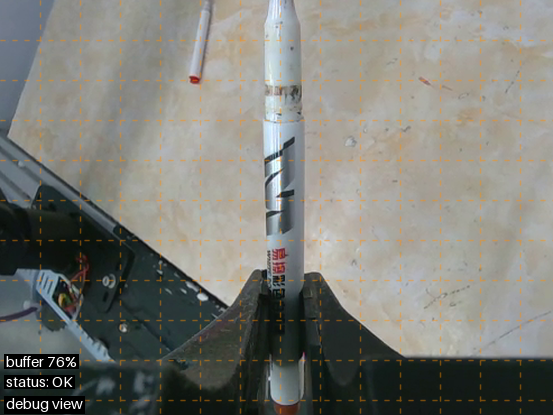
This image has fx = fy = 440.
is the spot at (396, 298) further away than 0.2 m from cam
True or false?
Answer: True.
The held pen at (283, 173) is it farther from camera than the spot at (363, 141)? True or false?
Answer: False.
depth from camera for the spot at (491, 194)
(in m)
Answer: 0.268
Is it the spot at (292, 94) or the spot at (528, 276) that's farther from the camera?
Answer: spot at (528, 276)
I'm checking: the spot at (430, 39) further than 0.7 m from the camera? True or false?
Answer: False.
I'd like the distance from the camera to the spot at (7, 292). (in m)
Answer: 0.576
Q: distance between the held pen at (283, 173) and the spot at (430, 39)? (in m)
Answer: 0.251
